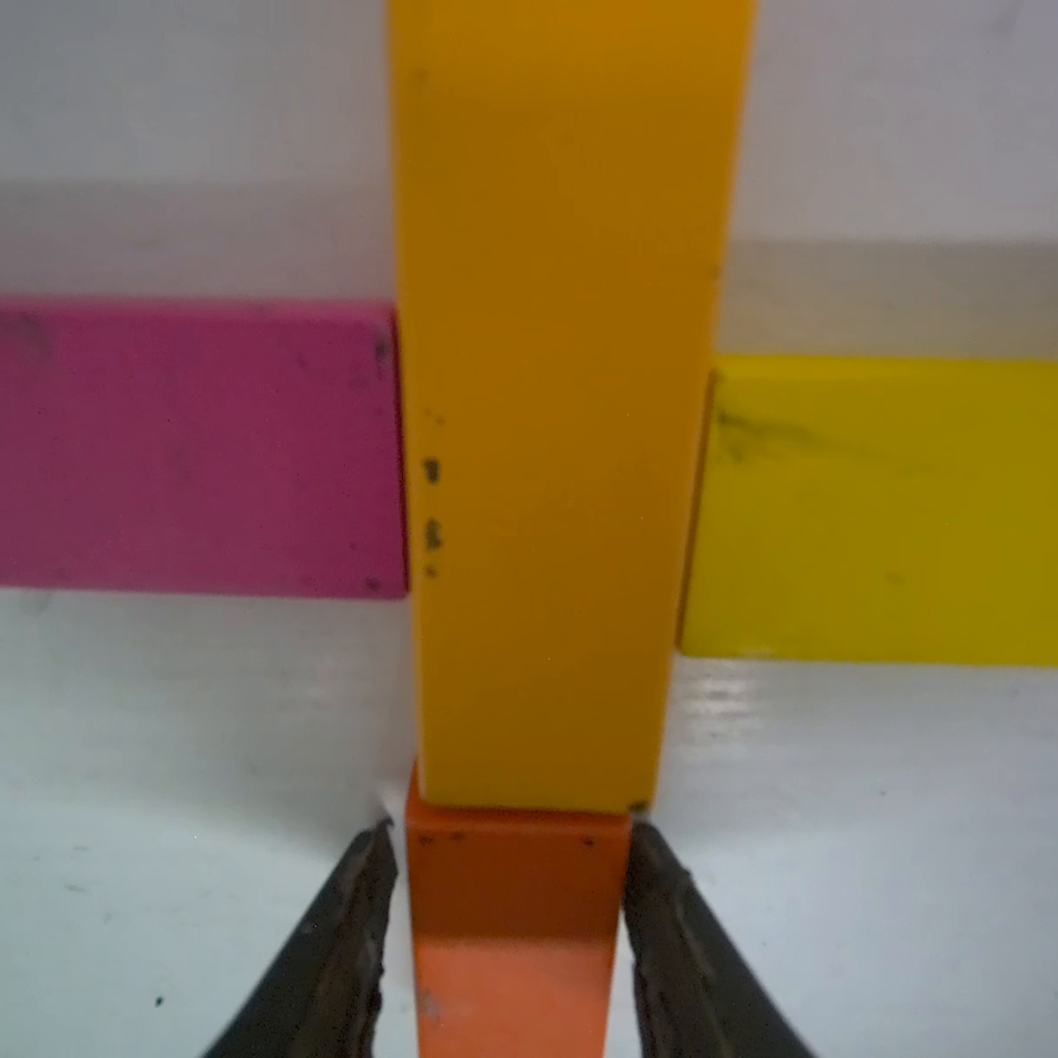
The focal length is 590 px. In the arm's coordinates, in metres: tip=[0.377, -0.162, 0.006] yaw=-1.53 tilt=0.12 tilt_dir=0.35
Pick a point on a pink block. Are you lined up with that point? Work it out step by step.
Pink block: at (109, 447)
Going straight down, the gripper lands at: (509, 857)
Gap right in the image ≈ -0.040 m
Gap up in the image ≈ 0.066 m
Image right, in the arm's axes = (cos(yaw), sin(yaw)) = (cos(-1.53), sin(-1.53)) = (0.041, -0.999)
Image up, in the arm's axes = (-sin(yaw), cos(yaw)) = (0.999, 0.041)
Move = gap right × image right + gap up × image up = -0.040 × (0.041, -0.999) + 0.066 × (0.999, 0.041) = (0.064, 0.043) m
New position = tip + move = (0.377, -0.162) + (0.064, 0.043) = (0.441, -0.119) m
Length of the move = √(0.064² + 0.043²) = 0.077 m
Lined up (within 0.02 m)? 0.077 ≥ 0.02, so no
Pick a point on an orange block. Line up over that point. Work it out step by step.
Orange block: at (515, 923)
Going straight down, the gripper lands at: (509, 857)
Gap right in the image ≈ 0.001 m
Gap up in the image ≈ 0.005 m (as if seen from straight overhead; perspective puts the point's pixel below the landing spot)
Image right, in the arm's axes = (cos(yaw), sin(yaw)) = (cos(-1.53), sin(-1.53)) = (0.041, -0.999)
Image up, in the arm's axes = (-sin(yaw), cos(yaw)) = (0.999, 0.041)
Move = gap right × image right + gap up × image up = 0.001 × (0.041, -0.999) + 0.005 × (0.999, 0.041) = (0.005, -0.001) m
New position = tip + move = (0.377, -0.162) + (0.005, -0.001) = (0.382, -0.163) m
Length of the move = √(0.005² + (-0.001)²) = 0.005 m
Lined up before the move (within 0.02 m)? 0.005 < 0.02, so yes
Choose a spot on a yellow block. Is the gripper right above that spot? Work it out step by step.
Yellow block: at (1000, 522)
Going straight down, the gripper lands at: (509, 857)
Gap right in the image ≈ 0.049 m
Gap up in the image ≈ 0.059 m
Image right, in the arm's axes = (cos(yaw), sin(yaw)) = (cos(-1.53), sin(-1.53)) = (0.041, -0.999)
Image up, in the arm's axes = (-sin(yaw), cos(yaw)) = (0.999, 0.041)
Move = gap right × image right + gap up × image up = 0.049 × (0.041, -0.999) + 0.059 × (0.999, 0.041) = (0.061, -0.047) m
New position = tip + move = (0.377, -0.162) + (0.061, -0.047) = (0.438, -0.209) m
Length of the move = √(0.061² + (-0.047)²) = 0.077 m
Lined up (within 0.02 m)? 0.077 ≥ 0.02, so no
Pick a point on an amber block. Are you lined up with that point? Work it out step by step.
Amber block: at (559, 412)
Going straight down, the gripper lands at: (509, 857)
Gap right in the image ≈ 0.005 m
Gap up in the image ≈ 0.070 m
Image right, in the arm's axes = (cos(yaw), sin(yaw)) = (cos(-1.53), sin(-1.53)) = (0.041, -0.999)
Image up, in the arm's axes = (-sin(yaw), cos(yaw)) = (0.999, 0.041)
Move = gap right × image right + gap up × image up = 0.005 × (0.041, -0.999) + 0.070 × (0.999, 0.041) = (0.070, -0.002) m
New position = tip + move = (0.377, -0.162) + (0.070, -0.002) = (0.447, -0.164) m
Length of the move = √(0.070² + (-0.002)²) = 0.070 m
Lined up (within 0.02 m)? 0.070 ≥ 0.02, so no
